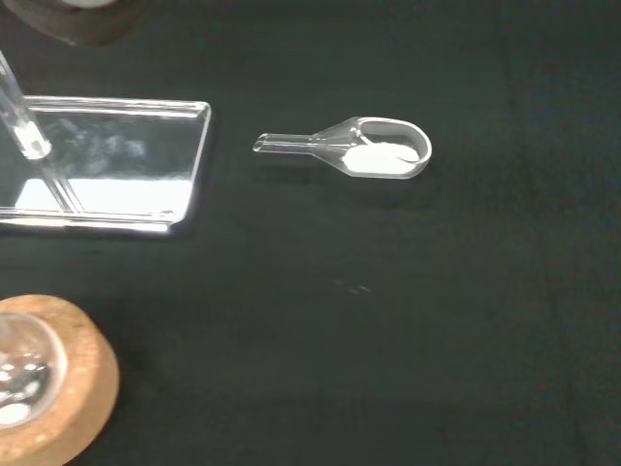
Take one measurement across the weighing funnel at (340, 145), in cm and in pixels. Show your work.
Physical span: about 10.7 cm
Endpoints: (258, 140), (432, 151)
Span in the image = sqrt((432 - 258)^2 + (151 - 140)^2) = 174 px
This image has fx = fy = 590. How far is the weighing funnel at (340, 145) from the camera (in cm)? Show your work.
Depth = focal length * physical span / span in the image = 590 * 10.7 / 174 = 36.3 cm
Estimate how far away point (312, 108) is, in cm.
39.2
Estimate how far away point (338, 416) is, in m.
0.28
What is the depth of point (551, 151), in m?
0.36
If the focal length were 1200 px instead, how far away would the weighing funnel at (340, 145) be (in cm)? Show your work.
Depth = focal length * physical span / span in the image = 1200 * 10.7 / 174 = 73.8 cm
